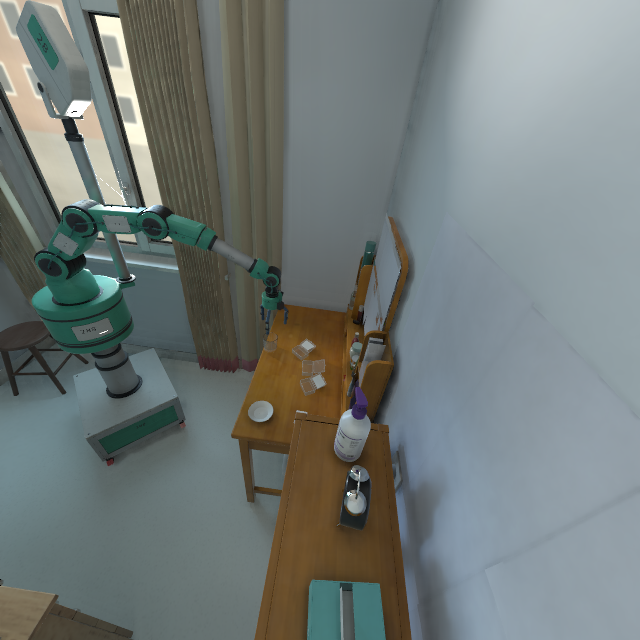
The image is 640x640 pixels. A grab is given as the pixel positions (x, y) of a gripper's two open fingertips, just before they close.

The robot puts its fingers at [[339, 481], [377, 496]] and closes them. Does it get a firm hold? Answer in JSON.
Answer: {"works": true}

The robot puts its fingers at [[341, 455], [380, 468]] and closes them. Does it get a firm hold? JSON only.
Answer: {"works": false, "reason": "misses"}

